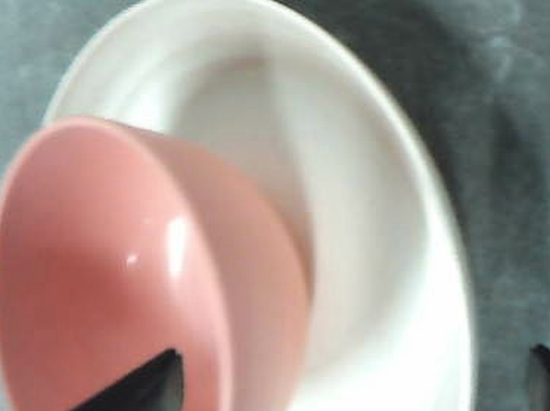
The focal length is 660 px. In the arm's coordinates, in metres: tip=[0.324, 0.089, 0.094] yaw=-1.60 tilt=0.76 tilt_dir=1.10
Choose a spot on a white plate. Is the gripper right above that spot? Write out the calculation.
White plate: at (220, 68)
Where the gripper would land: (475, 328)
Offset right in the image: about -0.110 m
Offset up in the image: about 0.071 m
Image right, in the arm's axes = (cos(yaw), sin(yaw)) = (cos(-1.60), sin(-1.60)) = (-0.029, -1.000)
Image up, in the arm's axes = (-sin(yaw), cos(yaw)) = (1.000, -0.029)
Move = offset right * image right + offset up * image up = -0.110 * (-0.029, -1.000) + 0.071 * (1.000, -0.029) = (0.074, 0.108) m
New position = tip + move = (0.324, 0.089) + (0.074, 0.108) = (0.398, 0.197) m
Distance to move = sqrt(0.074^2 + 0.108^2) = 0.131 m
Lined up (within 0.02 m)? 0.131 >= 0.02, so no
